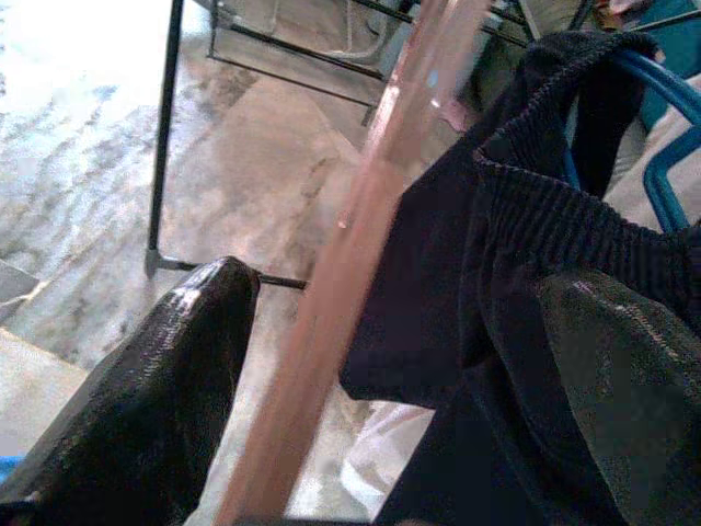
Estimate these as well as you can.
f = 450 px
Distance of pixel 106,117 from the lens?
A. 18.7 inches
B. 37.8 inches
B.
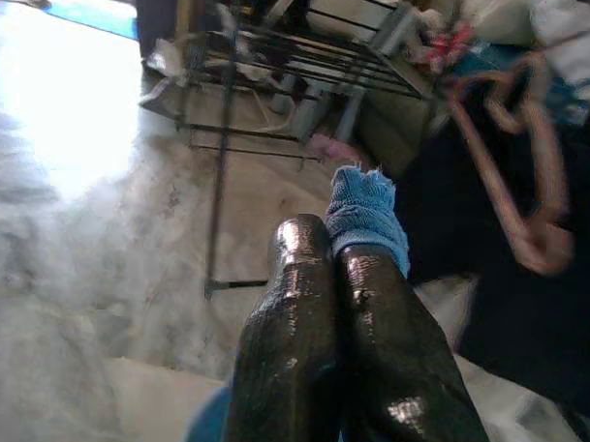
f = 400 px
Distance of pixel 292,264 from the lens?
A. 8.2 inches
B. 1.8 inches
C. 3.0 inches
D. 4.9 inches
C.
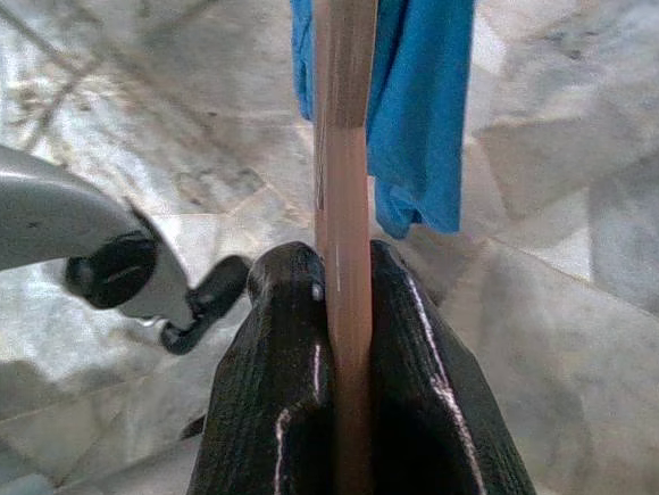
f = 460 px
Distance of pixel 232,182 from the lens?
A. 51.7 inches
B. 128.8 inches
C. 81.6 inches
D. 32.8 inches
D.
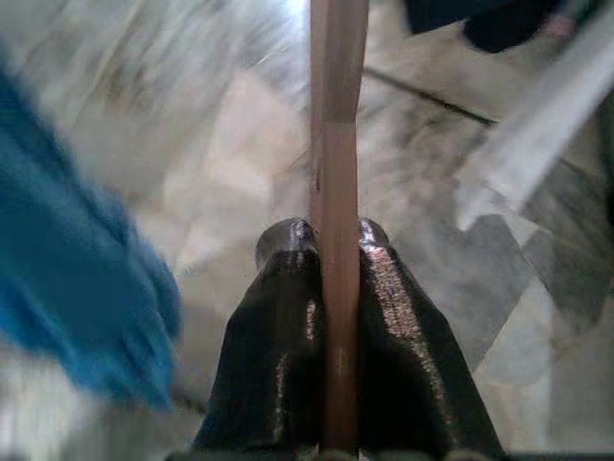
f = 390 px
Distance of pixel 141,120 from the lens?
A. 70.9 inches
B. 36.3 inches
B.
